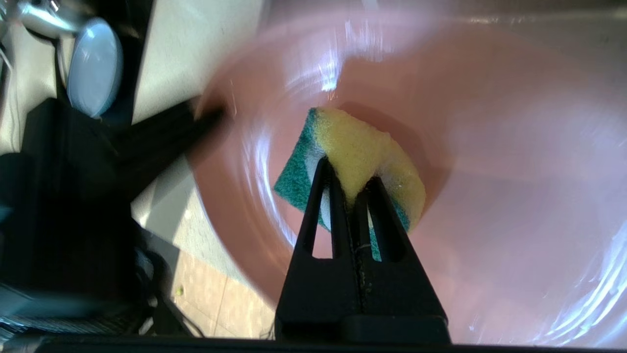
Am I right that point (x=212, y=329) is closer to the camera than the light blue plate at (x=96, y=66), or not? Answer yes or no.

no

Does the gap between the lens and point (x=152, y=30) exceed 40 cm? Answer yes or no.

yes

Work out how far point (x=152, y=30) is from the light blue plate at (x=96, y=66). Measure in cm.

I get 16.7 cm.

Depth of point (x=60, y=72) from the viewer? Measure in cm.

Maybe 82.1 cm.

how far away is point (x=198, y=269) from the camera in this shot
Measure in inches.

The camera is 69.7 in from point (x=198, y=269).

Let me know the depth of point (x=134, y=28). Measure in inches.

It's 25.2 in away.

